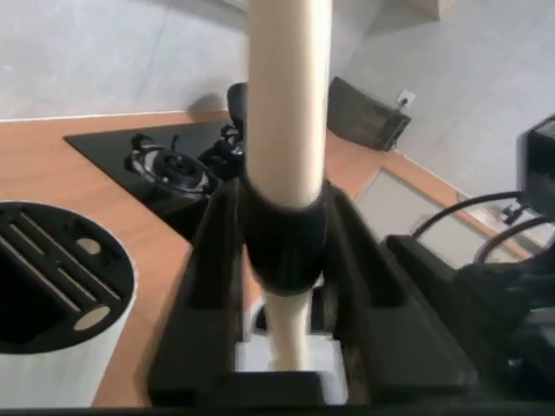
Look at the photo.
Input: In the actual world, the gas burner @ 177,171 is how far from the spot at 61,31? Measure in m. Digits only.
Output: 0.3
Input: In the actual world, the spot at 527,117 is how far from the spot at 471,177? Measure in m. Digits only.
Output: 0.3
Input: In the actual world, the spot at 545,58 is how far from the spot at 353,180? Measure in m. Digits only.
Output: 1.0
Input: In the actual world, the spot at 496,125 is how far from the spot at 81,146? Measure in m. Digits only.
Output: 1.7
Input: The spot at 496,125 or the gas burner @ 177,171: which one is nearer the camera?
Output: gas burner @ 177,171
